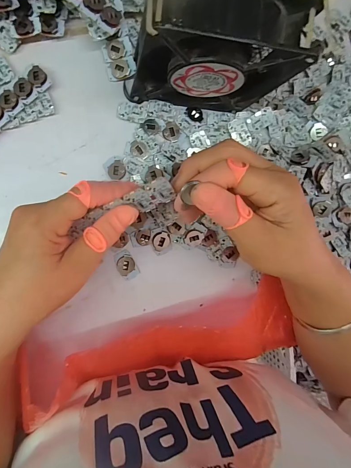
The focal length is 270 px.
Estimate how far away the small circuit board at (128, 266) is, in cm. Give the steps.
Edges: (120, 251), (134, 277)
True size ~ 3.0 cm
Apparent size = sqrt((134 - 120)**2 + (277 - 251)**2) = 30 px
Depth = focal length * true size / apparent size = 270 * 3.0 / 30 = 27.0 cm
